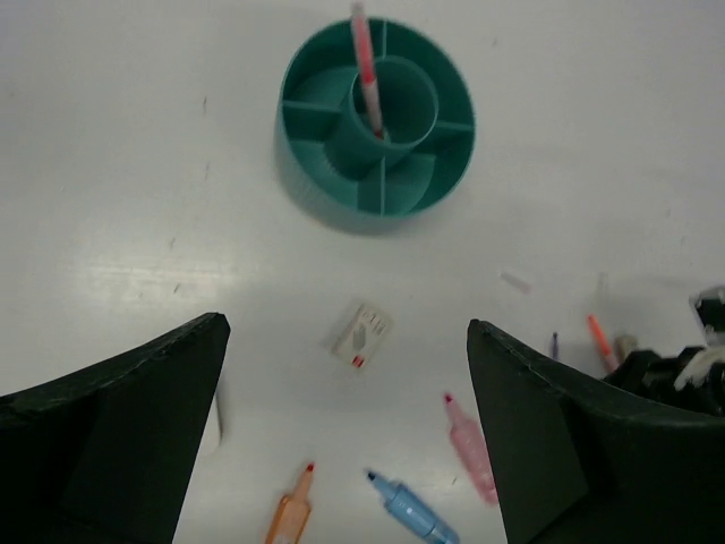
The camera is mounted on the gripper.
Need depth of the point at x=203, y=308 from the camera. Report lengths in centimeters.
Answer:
I'd say 37.0 cm.
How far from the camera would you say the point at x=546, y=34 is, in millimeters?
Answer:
It's about 477 mm away.
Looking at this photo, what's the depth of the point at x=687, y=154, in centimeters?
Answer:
51.9 cm from the camera.
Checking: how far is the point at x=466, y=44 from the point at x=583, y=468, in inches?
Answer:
Approximately 18.5 in.
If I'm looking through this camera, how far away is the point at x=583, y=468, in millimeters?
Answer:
The depth is 70 mm.
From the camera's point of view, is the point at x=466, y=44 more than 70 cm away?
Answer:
No
